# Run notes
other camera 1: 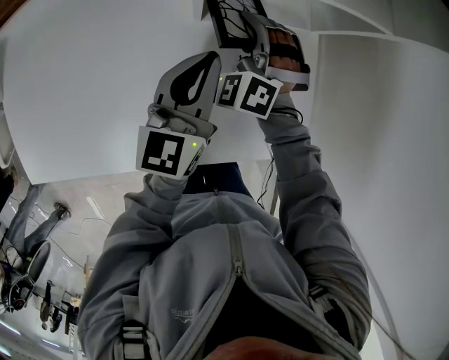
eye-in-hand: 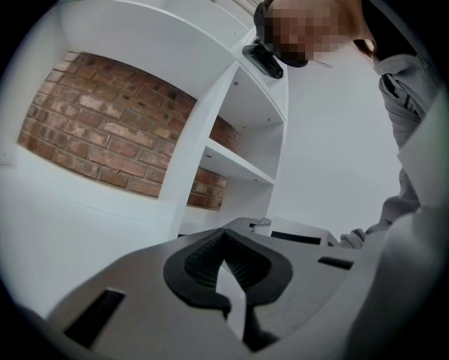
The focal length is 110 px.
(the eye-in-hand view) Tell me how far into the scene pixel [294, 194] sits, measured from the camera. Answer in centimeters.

57.4

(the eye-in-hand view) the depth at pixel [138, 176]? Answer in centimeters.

33.9

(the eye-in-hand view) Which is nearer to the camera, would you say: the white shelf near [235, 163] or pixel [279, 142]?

white shelf near [235, 163]

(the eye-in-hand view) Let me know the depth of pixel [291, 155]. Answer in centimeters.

65.7

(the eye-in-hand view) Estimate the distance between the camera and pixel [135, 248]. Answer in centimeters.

26.7

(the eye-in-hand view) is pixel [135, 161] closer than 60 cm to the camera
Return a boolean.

True

